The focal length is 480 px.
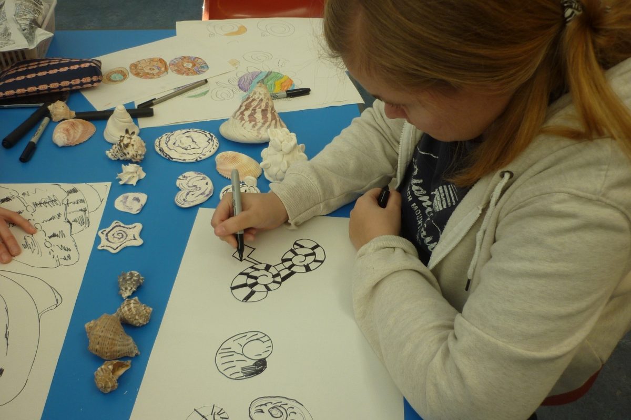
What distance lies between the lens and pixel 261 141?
0.94 metres

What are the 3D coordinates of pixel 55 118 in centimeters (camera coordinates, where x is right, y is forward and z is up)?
(-53, 97, 19)

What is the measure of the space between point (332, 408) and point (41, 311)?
0.43m

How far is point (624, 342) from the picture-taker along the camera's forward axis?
1416mm

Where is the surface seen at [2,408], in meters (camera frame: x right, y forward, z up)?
(-0.38, 0.58, -0.24)

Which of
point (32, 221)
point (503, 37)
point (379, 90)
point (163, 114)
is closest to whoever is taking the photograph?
point (503, 37)

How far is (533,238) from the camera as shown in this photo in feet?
1.63

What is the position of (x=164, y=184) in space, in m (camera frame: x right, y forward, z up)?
(-0.28, 0.87, 0.05)

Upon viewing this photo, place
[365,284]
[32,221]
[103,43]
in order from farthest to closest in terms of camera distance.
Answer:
[103,43] > [32,221] > [365,284]

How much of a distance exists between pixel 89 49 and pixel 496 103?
3.44 feet

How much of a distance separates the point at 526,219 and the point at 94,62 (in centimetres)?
96

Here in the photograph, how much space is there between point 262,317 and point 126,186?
1.24 feet

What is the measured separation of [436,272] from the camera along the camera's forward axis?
71cm

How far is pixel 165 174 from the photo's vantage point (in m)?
0.89

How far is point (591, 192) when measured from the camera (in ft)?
1.53

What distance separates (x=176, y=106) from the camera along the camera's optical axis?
103cm

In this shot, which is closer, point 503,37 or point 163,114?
point 503,37

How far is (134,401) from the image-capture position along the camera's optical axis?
23.0 inches

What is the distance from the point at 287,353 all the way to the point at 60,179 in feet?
1.77

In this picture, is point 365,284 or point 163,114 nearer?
point 365,284

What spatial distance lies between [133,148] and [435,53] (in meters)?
0.61

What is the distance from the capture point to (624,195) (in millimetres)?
461

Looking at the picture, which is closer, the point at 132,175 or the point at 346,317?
the point at 346,317
